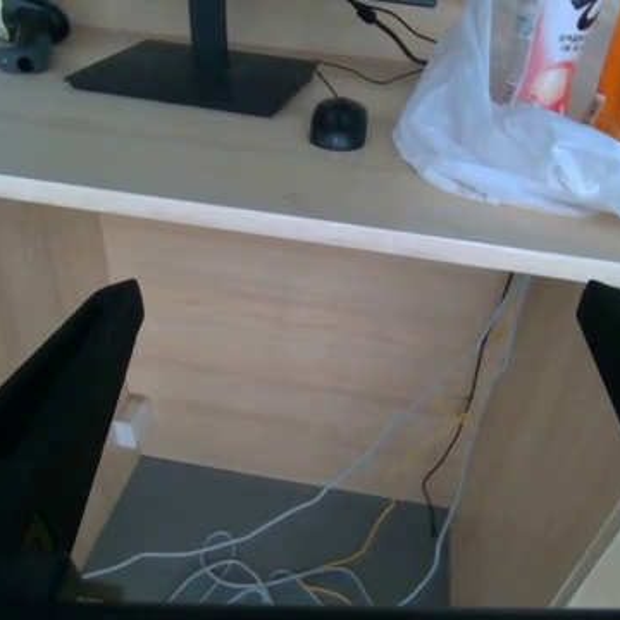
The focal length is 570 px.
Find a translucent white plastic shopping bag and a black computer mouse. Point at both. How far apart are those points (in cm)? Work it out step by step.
Translucent white plastic shopping bag: pixel (505, 154), depth ≈ 42.7 cm
Black computer mouse: pixel (336, 135), depth ≈ 50.9 cm
Difference across the image ≈ 13.2 cm
Depth difference = 50.9 - 42.7 = 8.2 cm
Straight-line distance = sqrt(difference across the image^2 + depth difference^2) = sqrt(13.2^2 + 8.2^2) = 15.5 cm
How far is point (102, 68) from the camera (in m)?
0.619
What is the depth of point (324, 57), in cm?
77.1
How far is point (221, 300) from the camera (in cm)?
106.7
